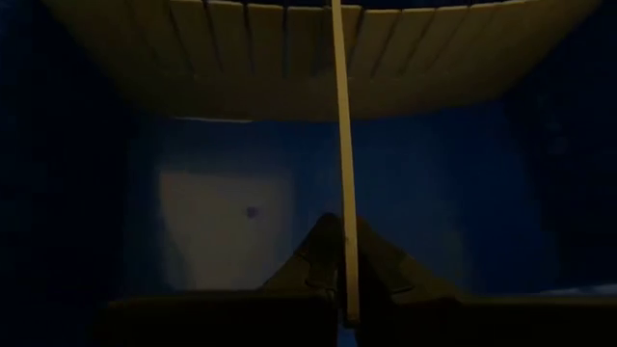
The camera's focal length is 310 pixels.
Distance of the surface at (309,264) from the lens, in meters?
0.070
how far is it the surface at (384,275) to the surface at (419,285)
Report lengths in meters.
0.008
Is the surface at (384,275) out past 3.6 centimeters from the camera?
yes
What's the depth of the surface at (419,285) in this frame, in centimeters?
6.1
